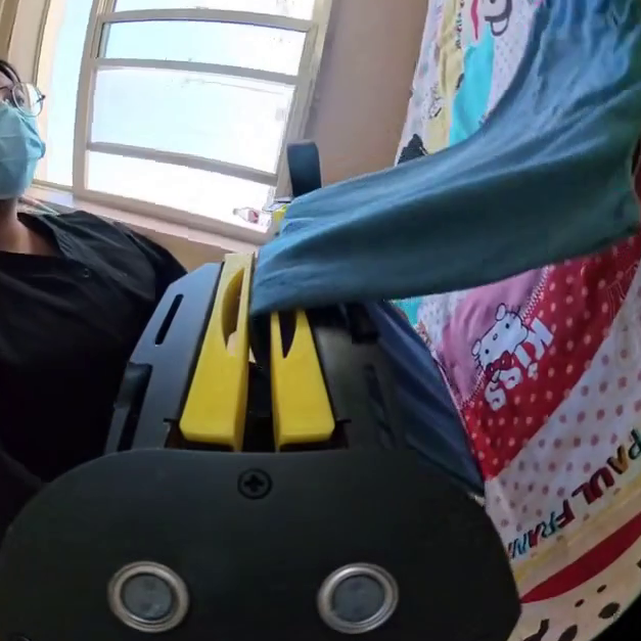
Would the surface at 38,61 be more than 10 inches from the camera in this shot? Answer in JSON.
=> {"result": true}
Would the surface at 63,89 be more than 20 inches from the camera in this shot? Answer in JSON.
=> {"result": true}
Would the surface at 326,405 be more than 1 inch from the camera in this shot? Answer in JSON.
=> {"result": true}
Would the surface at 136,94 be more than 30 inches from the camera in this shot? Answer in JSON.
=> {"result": true}
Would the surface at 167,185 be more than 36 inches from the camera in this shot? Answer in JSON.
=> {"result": true}
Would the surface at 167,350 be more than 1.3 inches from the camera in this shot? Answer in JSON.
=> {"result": true}
